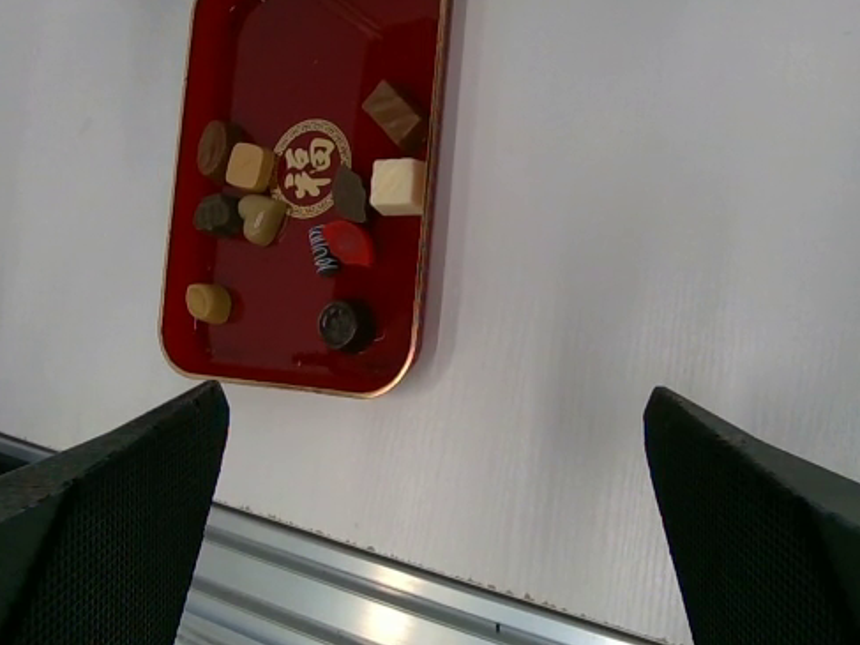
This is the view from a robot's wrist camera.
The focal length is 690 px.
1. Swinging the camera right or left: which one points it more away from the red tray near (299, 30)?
right
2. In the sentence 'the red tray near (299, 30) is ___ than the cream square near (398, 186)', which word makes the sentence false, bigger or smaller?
smaller
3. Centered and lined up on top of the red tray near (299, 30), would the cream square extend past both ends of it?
no
